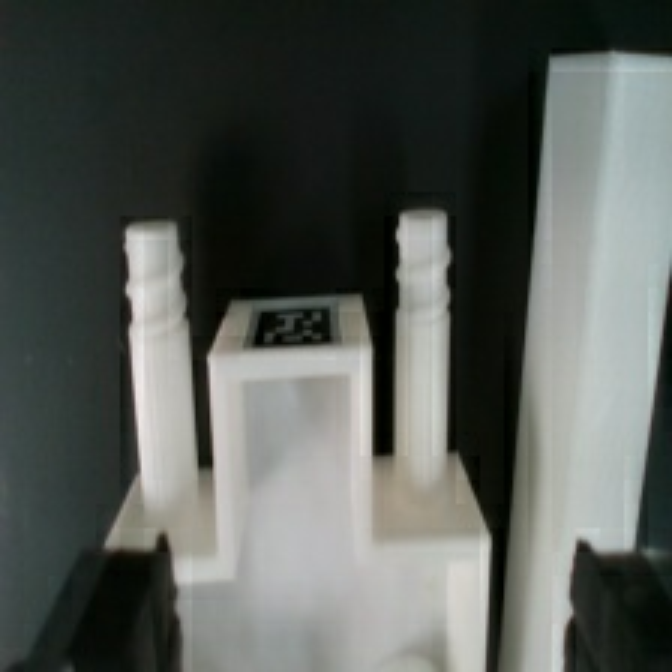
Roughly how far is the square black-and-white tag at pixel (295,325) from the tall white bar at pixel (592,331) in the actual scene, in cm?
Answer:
7.5 centimetres
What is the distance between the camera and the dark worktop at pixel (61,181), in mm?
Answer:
133 millimetres
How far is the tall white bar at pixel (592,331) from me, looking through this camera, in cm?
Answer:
11.8 centimetres
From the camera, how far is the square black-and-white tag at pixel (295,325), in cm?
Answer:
12.4 centimetres
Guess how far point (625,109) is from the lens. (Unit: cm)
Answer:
11.1 centimetres
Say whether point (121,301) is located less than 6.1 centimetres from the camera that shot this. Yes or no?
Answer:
no
